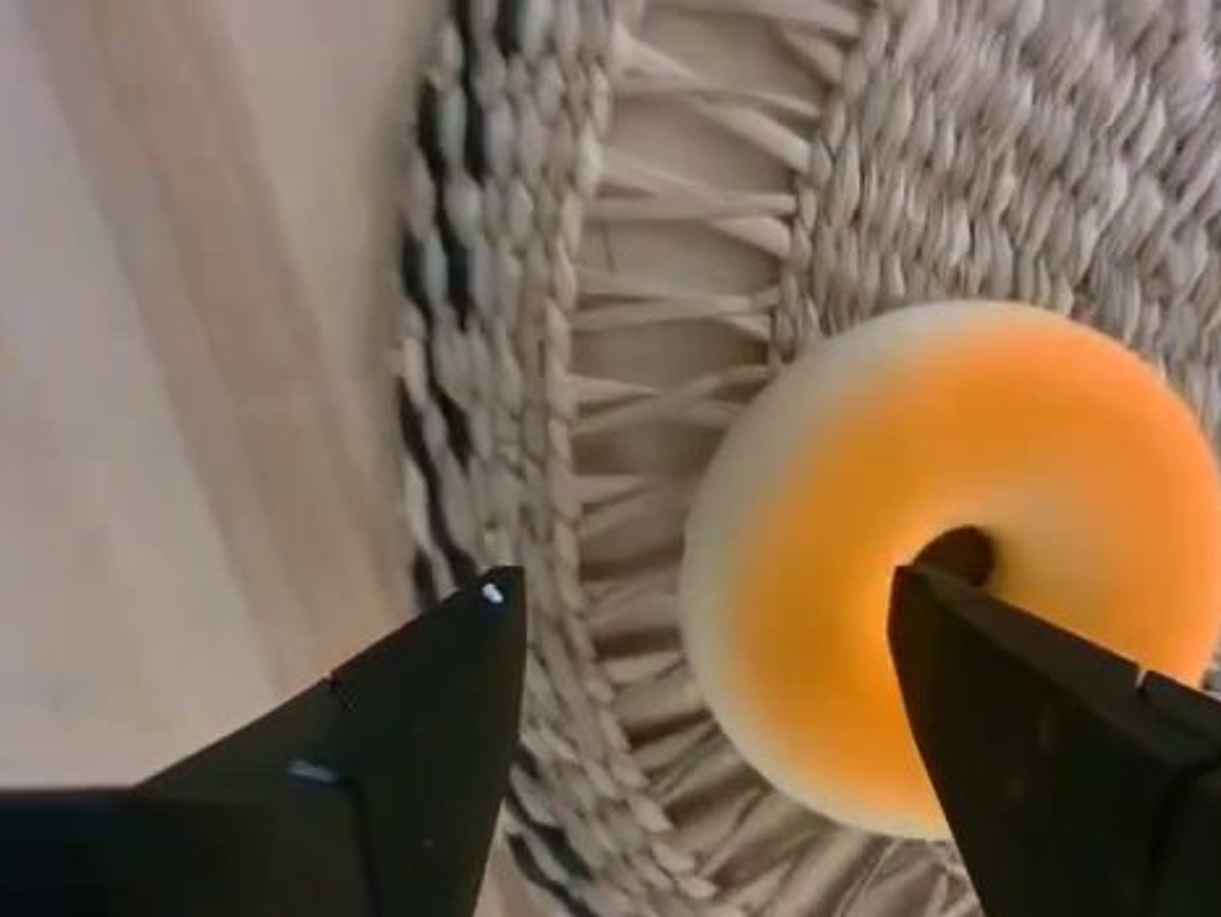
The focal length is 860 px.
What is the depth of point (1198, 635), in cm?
12.8
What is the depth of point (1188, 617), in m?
0.126
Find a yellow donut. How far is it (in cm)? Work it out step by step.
Location: (970, 417)
Endpoints: (707, 697), (1184, 407)
Size in the image = sqrt((1184 - 707)**2 + (697 - 407)**2) = 558 px
Physical size ~ 8.3 cm
Distance from the camera = focal length * physical size / size in the image = 860 * 8.3 / 558 = 12.8 cm
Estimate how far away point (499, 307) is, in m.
0.133
